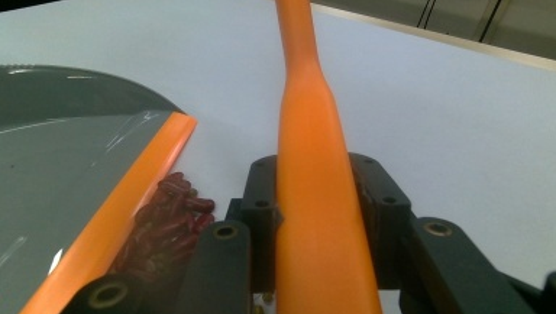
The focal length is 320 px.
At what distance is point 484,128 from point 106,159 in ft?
0.832

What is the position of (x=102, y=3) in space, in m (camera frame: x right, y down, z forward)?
(-0.223, -0.194, 0.401)

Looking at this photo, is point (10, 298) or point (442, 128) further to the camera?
point (442, 128)

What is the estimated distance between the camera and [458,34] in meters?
1.231

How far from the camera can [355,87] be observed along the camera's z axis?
26.1 centimetres

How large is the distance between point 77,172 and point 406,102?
0.757 feet

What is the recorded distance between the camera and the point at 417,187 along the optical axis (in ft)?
0.577

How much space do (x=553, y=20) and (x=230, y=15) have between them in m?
1.248

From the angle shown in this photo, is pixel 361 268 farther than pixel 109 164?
No

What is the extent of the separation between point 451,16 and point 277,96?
4.198 ft

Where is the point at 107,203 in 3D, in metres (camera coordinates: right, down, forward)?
(-0.082, 0.022, 0.151)

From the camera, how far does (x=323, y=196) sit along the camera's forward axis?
0.085 m

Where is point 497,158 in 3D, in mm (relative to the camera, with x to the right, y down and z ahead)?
(141, 1, 198)

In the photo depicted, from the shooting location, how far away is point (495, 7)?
44.66 inches

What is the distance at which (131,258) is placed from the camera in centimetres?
12.0

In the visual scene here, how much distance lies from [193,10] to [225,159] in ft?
0.940

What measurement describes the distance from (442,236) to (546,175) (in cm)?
17.6

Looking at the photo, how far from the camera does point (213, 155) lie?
19.0 cm

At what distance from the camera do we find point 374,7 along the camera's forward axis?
134.3cm

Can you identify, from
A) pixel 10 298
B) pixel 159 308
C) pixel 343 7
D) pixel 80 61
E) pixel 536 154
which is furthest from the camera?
pixel 343 7

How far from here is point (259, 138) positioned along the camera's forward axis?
20.5 centimetres

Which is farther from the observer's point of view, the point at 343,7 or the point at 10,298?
the point at 343,7

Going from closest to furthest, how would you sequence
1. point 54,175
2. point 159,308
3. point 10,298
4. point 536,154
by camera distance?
point 159,308 < point 10,298 < point 54,175 < point 536,154
